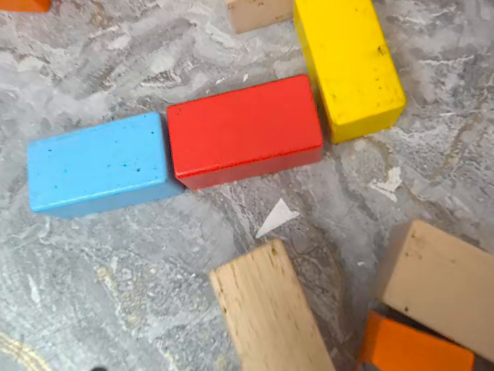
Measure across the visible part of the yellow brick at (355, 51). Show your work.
Real span: about 3.1 cm
Edge pixels: (308, 68), (385, 42)
Span in the image = sqrt((385 - 308)^2 + (68 - 42)^2) = 81 px
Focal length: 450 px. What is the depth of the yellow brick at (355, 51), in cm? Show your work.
Distance from the camera = focal length * real span / span in the image = 450 * 3.1 / 81 = 17.2 cm
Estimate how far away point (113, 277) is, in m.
0.20
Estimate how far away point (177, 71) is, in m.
0.22
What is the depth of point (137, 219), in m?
0.20
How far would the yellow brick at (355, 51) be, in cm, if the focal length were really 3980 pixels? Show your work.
Distance from the camera = focal length * real span / span in the image = 3980 * 3.1 / 81 = 152.3 cm
